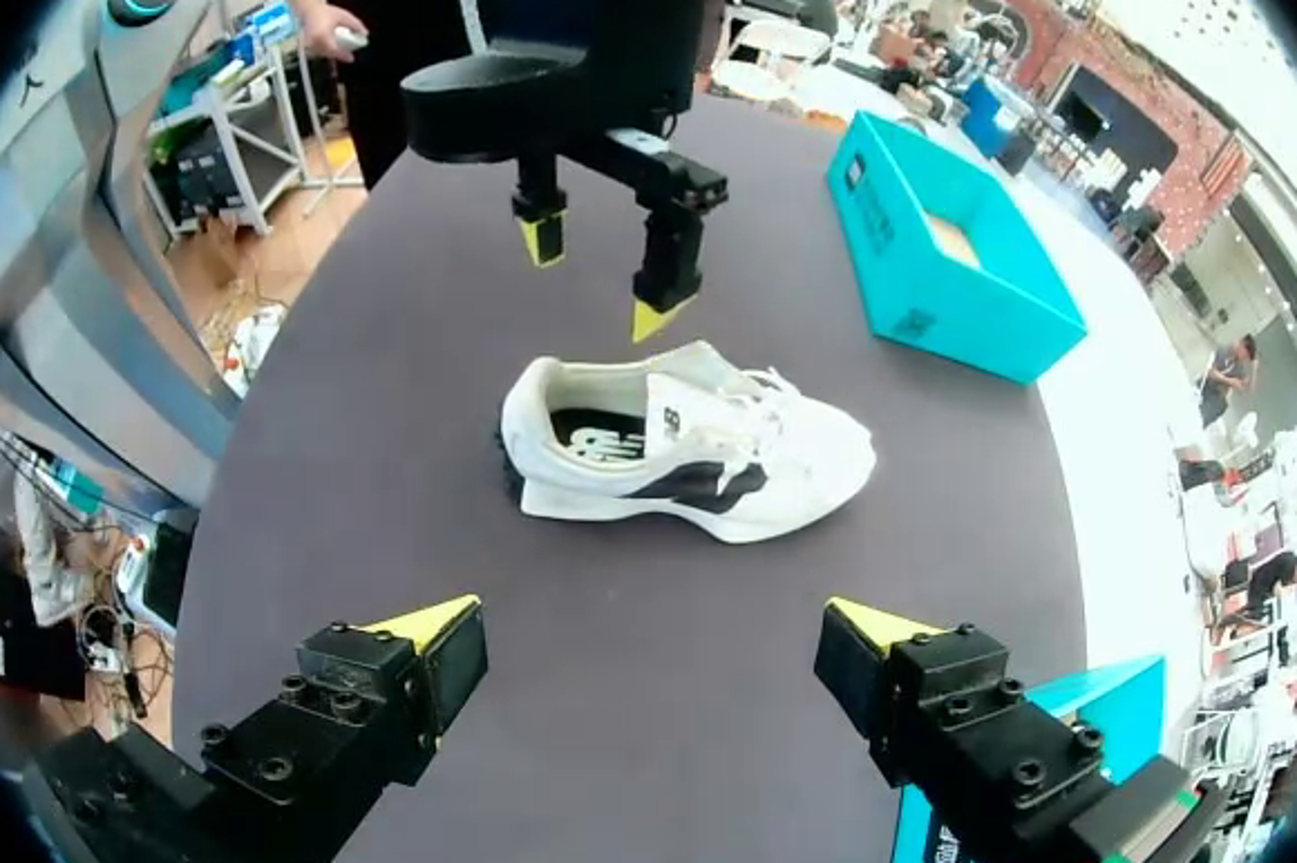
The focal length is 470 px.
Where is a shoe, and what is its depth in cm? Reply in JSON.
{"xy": [678, 448], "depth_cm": 27.6}
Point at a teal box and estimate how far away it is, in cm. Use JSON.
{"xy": [947, 255], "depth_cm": 37.3}
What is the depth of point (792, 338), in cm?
46.6
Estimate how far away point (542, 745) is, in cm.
26.6
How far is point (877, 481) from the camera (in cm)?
40.6
